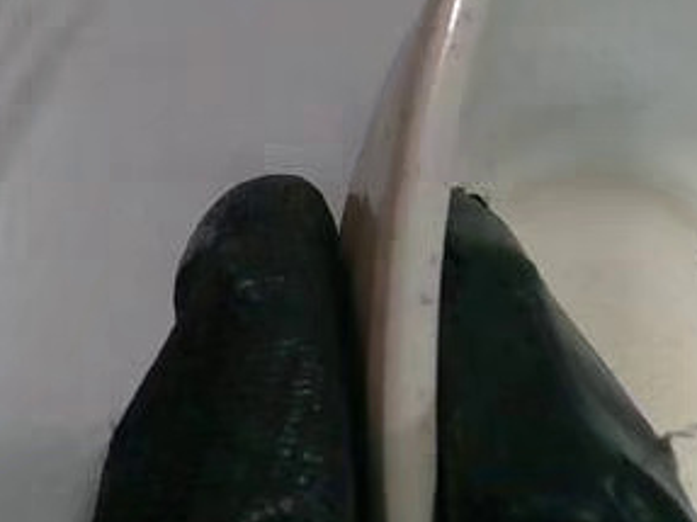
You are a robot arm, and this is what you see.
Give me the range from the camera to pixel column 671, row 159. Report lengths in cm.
15.4 centimetres

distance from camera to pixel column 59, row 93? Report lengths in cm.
15.3 centimetres

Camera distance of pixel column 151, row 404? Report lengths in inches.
2.6 inches

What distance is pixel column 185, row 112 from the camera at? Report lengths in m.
0.166 metres

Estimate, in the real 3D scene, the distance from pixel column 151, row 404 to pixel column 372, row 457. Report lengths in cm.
1.5 centimetres

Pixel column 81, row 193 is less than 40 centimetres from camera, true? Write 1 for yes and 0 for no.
1

